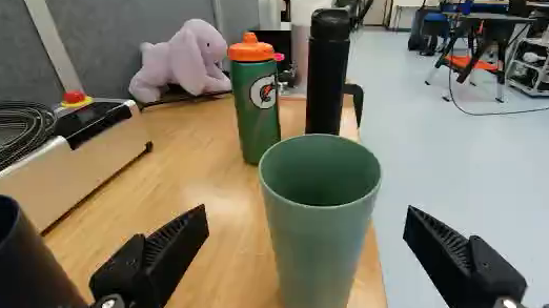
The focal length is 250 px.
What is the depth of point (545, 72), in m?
2.692
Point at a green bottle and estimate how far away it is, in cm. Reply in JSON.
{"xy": [256, 107], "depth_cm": 41.2}
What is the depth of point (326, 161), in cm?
22.7
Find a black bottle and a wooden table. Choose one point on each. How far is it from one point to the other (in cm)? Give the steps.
Black bottle: at (327, 76), depth ≈ 45.9 cm
Wooden table: at (224, 291), depth ≈ 26.8 cm
Offset in the image plane ≈ 31.5 cm
Depth offset = 45.9 − 26.8 = 19.1 cm
Straight-line distance = √(offset in the image plane² + depth offset²) = √(31.5² + 19.1²) = 36.8 cm
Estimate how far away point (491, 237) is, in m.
1.173
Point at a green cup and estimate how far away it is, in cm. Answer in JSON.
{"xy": [320, 233], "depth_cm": 15.5}
